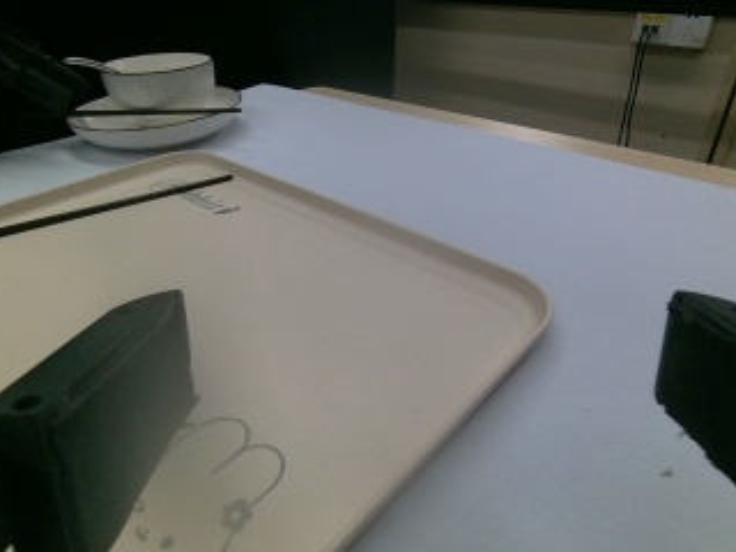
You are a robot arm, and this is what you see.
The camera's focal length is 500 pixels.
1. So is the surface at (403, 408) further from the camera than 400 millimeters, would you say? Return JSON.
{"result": false}
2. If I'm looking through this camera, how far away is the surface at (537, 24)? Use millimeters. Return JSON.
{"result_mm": 1542}
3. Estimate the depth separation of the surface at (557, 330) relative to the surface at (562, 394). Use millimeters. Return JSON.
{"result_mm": 36}
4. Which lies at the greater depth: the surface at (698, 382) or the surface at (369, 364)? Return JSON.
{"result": "surface at (369, 364)"}
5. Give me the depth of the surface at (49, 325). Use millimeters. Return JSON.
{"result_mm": 277}
